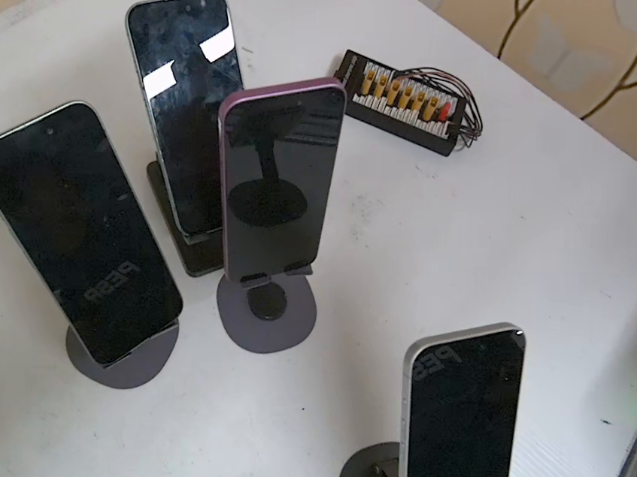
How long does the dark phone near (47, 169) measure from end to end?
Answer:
0.145 meters.
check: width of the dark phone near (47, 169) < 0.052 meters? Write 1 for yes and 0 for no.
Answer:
0
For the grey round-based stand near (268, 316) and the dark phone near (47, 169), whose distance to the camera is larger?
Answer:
The grey round-based stand.
